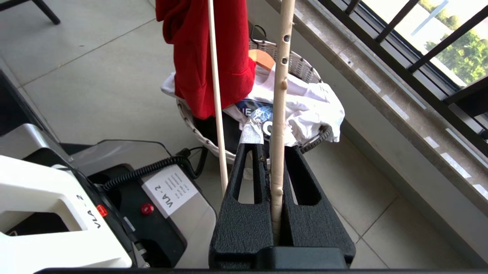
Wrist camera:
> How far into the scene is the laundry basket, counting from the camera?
69.3cm
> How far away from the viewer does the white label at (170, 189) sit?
60.5cm
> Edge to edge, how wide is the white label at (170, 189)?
9.8cm
